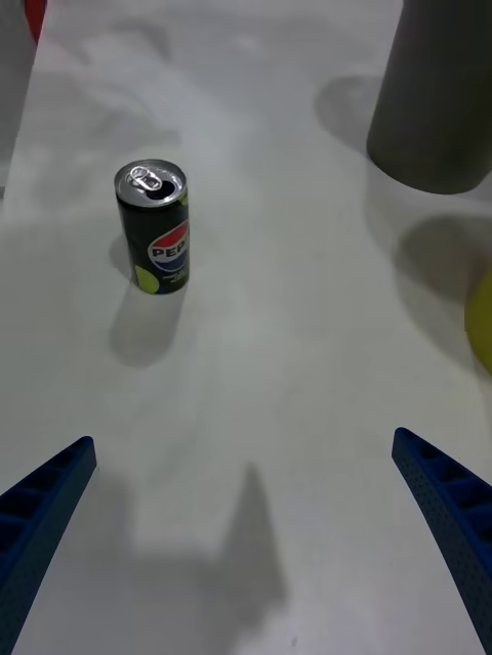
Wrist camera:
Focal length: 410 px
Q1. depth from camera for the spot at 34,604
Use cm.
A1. Approx. 22.7cm

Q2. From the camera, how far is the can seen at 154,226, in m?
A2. Approx. 0.286m

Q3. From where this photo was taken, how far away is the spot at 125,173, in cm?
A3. Approx. 28.6cm

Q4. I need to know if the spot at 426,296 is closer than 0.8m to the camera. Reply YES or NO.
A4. YES

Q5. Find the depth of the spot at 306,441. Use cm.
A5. Approx. 29.6cm

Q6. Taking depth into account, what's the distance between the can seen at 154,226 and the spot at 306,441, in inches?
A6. Approx. 7.5in

